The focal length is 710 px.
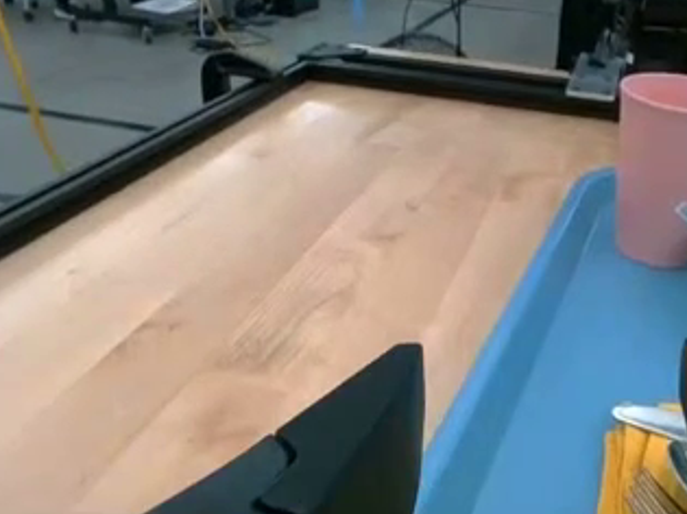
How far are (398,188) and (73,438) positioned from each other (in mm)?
302

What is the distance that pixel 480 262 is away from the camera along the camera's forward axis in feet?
1.466

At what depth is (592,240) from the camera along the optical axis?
0.459m

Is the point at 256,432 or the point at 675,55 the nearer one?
the point at 256,432

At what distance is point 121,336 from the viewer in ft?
1.278

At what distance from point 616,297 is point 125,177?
363 millimetres

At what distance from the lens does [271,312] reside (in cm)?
40.5

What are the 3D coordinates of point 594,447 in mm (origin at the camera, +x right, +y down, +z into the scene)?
(110, 84, 298)

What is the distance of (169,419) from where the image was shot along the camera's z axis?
1.092ft

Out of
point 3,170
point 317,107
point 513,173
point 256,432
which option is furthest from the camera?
point 3,170

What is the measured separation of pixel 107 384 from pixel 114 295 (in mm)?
81

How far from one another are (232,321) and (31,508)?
5.24 inches

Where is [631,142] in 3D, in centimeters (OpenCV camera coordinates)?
(17.5, -7.0, 40.5)

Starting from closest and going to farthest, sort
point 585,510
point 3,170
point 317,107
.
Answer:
1. point 585,510
2. point 317,107
3. point 3,170

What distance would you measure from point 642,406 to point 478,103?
0.489 metres

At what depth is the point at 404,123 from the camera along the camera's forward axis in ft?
2.263

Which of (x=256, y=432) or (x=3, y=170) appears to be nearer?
(x=256, y=432)

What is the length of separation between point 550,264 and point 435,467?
0.536 ft

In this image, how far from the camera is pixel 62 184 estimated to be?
523 mm

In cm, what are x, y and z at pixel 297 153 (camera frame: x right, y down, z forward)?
(-3.6, -8.8, 61.6)

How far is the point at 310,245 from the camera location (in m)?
0.469

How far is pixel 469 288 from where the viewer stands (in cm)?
41.8
